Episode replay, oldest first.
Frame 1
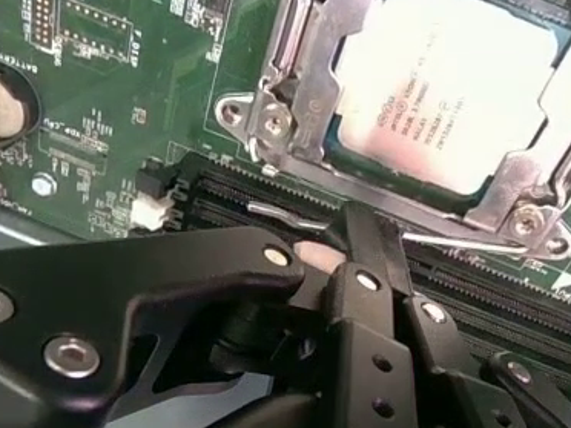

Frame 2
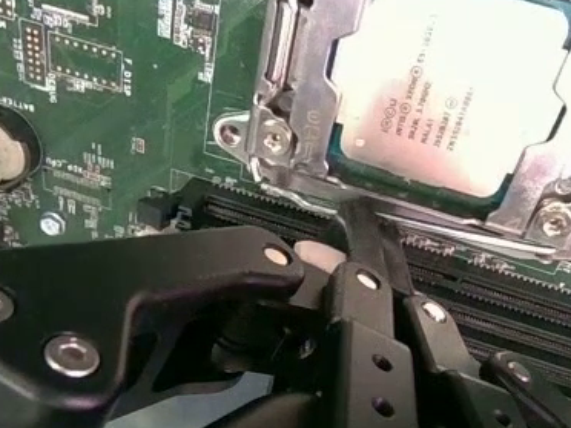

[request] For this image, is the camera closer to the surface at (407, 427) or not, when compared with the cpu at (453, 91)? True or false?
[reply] True
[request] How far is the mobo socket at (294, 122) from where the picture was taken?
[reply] Approx. 14.6 centimeters
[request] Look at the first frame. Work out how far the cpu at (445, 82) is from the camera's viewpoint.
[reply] Approx. 14.1 centimeters
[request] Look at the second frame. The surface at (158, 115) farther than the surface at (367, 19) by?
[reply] Approx. 3.4 centimeters
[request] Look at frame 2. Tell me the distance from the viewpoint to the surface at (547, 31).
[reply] Approx. 12.1 centimeters
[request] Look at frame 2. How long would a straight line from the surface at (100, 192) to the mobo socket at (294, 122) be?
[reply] Approx. 6.8 centimeters
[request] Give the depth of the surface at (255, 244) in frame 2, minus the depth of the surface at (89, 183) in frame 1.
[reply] -8.2 centimeters
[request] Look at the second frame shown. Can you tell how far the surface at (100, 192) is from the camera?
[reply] Approx. 18.2 centimeters
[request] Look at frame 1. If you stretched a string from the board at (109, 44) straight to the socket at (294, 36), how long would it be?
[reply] Approx. 5.3 centimeters
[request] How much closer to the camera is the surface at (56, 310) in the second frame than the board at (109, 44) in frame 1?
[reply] 9.3 centimeters
